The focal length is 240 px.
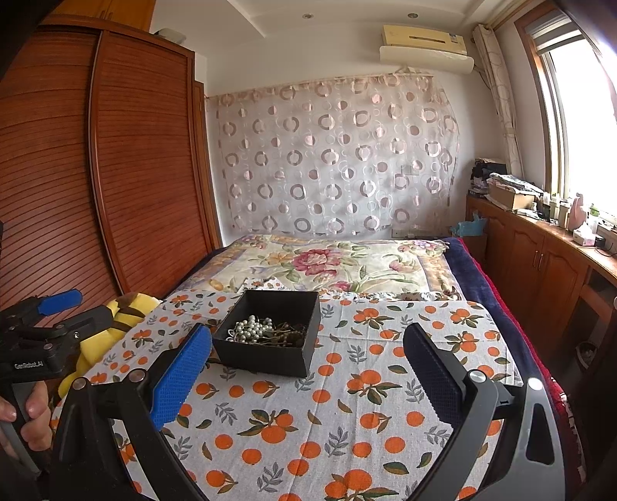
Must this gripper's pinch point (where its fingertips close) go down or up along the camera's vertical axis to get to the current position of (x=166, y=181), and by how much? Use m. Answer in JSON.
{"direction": "up", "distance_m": 0.443}

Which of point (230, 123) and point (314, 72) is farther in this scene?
point (230, 123)

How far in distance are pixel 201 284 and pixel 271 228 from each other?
146.0 centimetres

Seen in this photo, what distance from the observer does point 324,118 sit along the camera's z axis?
1.840 meters

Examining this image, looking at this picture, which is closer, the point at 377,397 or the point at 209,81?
the point at 377,397

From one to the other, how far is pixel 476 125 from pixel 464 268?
1584 mm

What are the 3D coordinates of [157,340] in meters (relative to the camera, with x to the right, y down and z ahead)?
(-0.277, 0.149, 0.359)

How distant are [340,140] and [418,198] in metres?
0.870

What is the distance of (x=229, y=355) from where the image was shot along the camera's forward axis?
0.289m

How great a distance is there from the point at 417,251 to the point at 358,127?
1.251 m

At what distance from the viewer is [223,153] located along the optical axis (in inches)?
83.91

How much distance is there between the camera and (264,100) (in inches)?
73.04

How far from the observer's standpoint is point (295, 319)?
38.1 cm

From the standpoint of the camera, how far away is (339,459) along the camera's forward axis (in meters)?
0.172

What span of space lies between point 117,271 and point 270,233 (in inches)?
67.54

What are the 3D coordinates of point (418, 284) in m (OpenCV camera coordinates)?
(0.483, 0.105, 0.947)

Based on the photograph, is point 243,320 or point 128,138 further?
point 128,138

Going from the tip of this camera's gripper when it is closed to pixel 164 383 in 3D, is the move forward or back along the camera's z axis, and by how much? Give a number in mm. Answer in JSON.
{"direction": "back", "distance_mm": 64}

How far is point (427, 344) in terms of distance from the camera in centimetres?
8.4

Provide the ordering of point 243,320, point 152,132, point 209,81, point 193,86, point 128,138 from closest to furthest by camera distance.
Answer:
point 243,320 < point 128,138 < point 152,132 < point 193,86 < point 209,81

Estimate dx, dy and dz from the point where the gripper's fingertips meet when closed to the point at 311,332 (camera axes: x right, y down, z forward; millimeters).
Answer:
(4, 59, 176)

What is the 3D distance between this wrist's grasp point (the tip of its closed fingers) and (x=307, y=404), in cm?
17.6

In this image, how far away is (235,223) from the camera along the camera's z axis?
2.412 m

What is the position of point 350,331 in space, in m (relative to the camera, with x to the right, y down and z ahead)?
(0.068, 0.113, 0.358)

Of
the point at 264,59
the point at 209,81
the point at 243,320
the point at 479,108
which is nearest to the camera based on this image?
the point at 243,320

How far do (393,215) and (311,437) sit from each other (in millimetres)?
2115

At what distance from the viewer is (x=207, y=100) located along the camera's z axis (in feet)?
6.284
